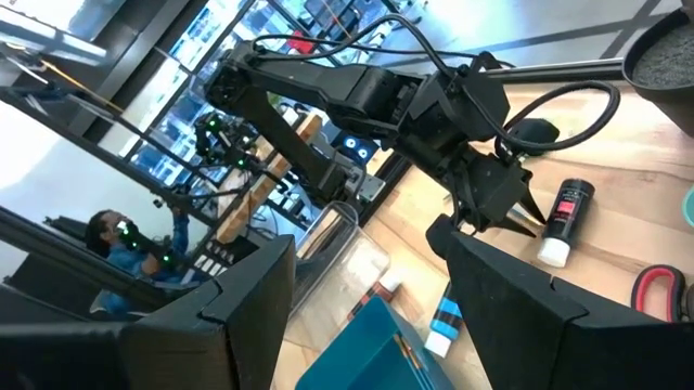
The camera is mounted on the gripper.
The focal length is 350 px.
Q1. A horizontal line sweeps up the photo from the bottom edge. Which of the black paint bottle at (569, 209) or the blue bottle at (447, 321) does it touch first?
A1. the blue bottle

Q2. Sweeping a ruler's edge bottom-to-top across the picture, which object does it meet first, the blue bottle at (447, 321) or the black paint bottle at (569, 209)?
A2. the blue bottle

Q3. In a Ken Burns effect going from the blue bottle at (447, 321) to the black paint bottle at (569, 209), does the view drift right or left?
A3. right

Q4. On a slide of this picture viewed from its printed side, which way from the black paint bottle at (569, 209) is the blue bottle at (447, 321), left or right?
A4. left

